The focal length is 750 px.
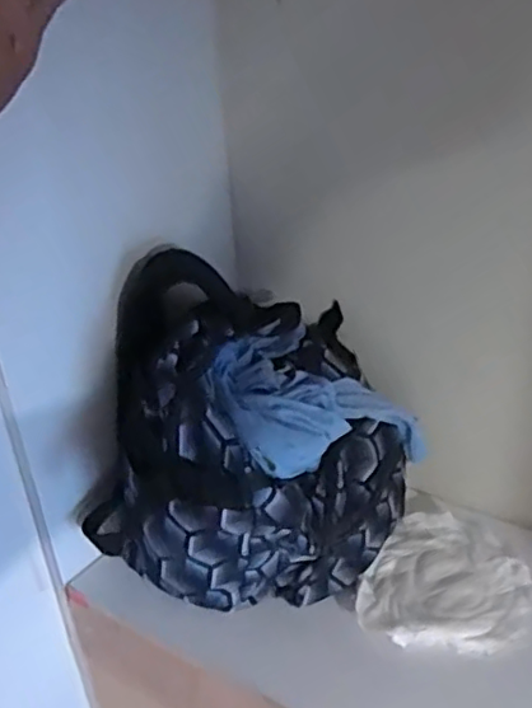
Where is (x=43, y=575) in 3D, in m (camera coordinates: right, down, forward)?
(-0.220, 0.221, 0.719)

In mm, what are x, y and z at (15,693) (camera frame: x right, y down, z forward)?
(-264, 359, 751)

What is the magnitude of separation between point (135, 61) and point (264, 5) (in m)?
0.14

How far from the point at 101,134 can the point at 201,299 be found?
0.21m

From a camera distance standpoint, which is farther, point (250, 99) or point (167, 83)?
point (250, 99)

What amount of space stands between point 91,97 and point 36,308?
0.17 metres

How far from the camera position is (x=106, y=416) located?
0.73m

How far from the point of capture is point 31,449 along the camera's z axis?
676 mm

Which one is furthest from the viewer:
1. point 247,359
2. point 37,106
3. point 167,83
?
point 247,359

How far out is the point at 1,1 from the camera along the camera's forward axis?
1.259ft

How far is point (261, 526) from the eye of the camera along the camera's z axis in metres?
0.65

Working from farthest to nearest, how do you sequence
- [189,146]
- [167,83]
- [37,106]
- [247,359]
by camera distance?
[247,359] > [189,146] > [167,83] > [37,106]

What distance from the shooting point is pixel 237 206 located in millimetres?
789

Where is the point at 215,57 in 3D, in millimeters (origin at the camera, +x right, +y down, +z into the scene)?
(-43, -247, 667)

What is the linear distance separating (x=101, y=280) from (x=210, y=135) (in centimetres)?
16.7

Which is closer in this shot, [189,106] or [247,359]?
[189,106]

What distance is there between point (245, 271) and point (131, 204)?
0.23m

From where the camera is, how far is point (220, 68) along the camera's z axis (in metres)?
0.68

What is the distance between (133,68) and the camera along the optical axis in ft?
1.85

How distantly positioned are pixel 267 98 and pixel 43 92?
0.834 ft

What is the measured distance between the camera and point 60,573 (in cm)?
73.5

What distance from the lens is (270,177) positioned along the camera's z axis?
0.76 m
